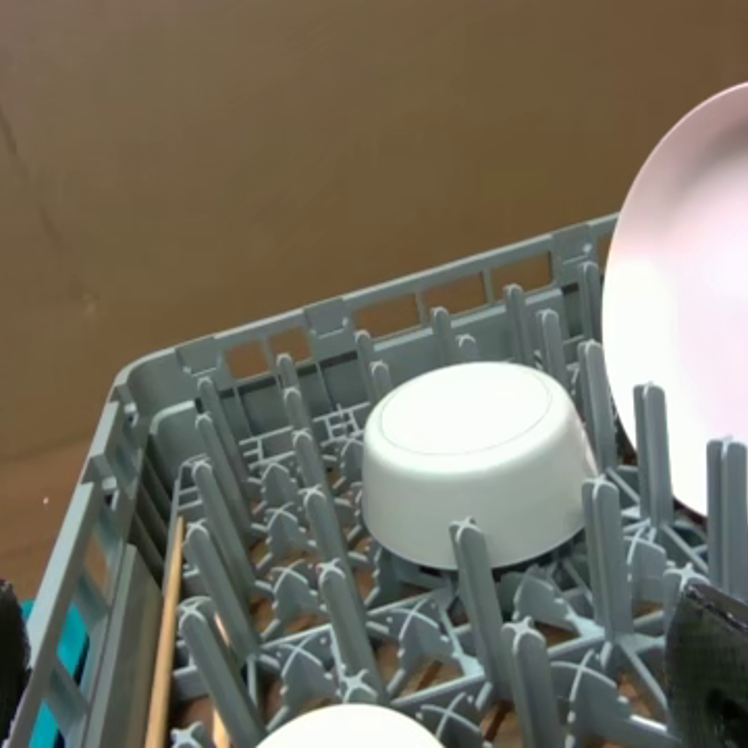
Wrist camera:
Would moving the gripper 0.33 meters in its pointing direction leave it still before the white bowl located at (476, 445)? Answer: no
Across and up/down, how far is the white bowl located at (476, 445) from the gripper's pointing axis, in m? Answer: The sideways and vertical offset from the gripper's axis to the white bowl located at (476, 445) is 0.055 meters to the right and 0.075 meters down.
